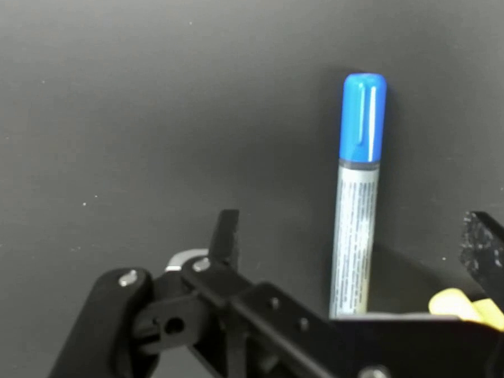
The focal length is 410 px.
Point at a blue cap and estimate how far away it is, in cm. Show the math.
Position in the image: (365, 84)
Edges: (358, 161), (366, 73)
Span in pixels = √((366 - 358)² + (161 - 73)²) = 88 px
Physical span ≈ 3.7 cm
Depth = focal length · physical span / span in pixels = 410 · 3.7 / 88 = 17.2 cm
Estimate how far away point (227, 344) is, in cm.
9.8
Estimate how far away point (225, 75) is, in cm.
18.4
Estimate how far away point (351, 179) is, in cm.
18.3
